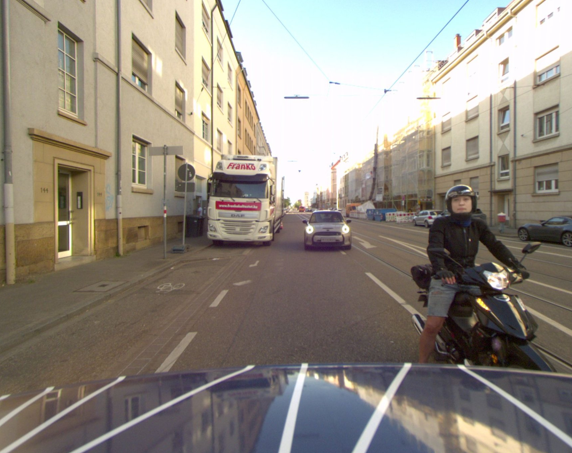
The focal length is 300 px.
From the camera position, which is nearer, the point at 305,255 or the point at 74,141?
the point at 74,141

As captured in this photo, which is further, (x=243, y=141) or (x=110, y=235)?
(x=243, y=141)

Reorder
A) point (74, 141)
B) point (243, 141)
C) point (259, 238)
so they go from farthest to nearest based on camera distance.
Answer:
point (243, 141) > point (259, 238) > point (74, 141)

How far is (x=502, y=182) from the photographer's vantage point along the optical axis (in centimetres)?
2026

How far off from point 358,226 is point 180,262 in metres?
19.0

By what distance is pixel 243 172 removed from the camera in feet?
38.4

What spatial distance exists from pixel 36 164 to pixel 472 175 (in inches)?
1054

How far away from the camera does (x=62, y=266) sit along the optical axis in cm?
780

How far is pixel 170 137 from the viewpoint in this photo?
43.6 feet

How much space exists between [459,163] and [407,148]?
7.93 m

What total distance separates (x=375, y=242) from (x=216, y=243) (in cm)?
706

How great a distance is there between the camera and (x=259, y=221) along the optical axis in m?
11.6

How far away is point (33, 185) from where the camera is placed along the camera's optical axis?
257 inches

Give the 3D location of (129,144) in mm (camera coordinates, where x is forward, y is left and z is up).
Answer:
(10110, 5008, 2667)

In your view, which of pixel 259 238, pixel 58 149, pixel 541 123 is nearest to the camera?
pixel 58 149

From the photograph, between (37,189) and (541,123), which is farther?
(541,123)

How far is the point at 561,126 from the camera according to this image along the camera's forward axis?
50.5 feet

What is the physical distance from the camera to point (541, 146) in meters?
16.8

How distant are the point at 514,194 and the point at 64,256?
2365cm

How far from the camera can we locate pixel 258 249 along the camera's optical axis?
12.5 m

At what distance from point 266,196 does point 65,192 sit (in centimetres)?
607

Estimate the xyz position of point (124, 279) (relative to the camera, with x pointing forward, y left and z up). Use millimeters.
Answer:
(7161, 3585, -1172)

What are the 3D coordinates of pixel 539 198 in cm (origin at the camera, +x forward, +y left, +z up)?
(1702, -1509, 166)
